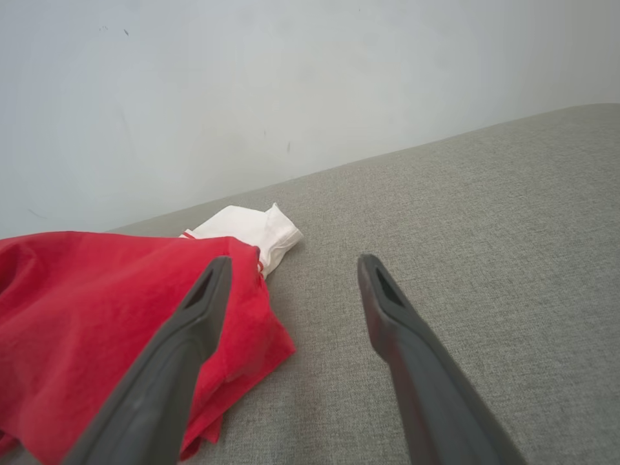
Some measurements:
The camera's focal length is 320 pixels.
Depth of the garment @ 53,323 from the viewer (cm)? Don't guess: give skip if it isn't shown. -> 15.9
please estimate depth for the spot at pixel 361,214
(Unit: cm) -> 27.9
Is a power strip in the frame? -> Nope
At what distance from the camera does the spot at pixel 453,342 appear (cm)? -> 16.6
